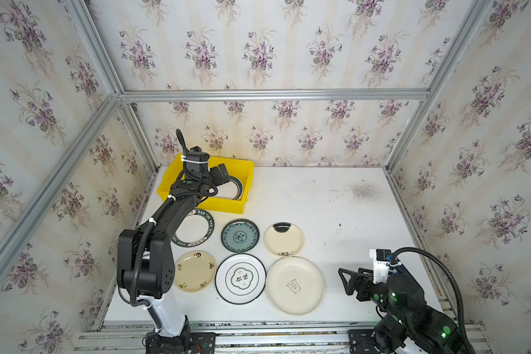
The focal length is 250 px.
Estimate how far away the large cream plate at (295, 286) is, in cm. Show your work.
True size ≈ 19.4 cm
Endpoints: (295, 256), (295, 315)
Size in the image = 315 - 256 = 59 px
Depth = focal length · true size / size in the image = 250 · 19.4 / 59 = 82.2 cm
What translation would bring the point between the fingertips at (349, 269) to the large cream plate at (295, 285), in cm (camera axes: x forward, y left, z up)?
10.2, 15.2, -8.8
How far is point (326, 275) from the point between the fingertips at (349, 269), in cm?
14.6
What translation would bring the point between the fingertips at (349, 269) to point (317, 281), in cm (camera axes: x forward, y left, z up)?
10.5, 7.4, -7.5
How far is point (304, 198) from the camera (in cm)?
112.2
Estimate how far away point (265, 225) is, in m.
1.010
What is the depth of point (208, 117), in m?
1.110
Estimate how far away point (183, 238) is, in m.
0.964
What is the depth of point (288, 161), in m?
1.270
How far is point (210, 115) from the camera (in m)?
1.103
